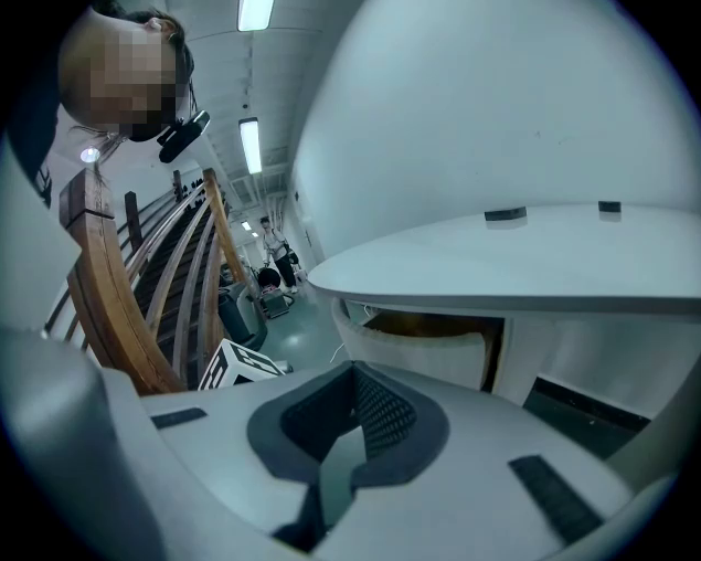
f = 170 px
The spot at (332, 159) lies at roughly 1.3 m from the camera.
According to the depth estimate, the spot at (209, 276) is 1.3 m from the camera.
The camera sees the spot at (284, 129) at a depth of 1.8 m.
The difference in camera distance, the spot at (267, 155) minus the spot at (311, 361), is 1.0 m.
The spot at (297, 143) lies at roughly 1.8 m from the camera.
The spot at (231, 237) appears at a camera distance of 2.0 m.
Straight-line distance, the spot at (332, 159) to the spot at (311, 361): 1.7 m.
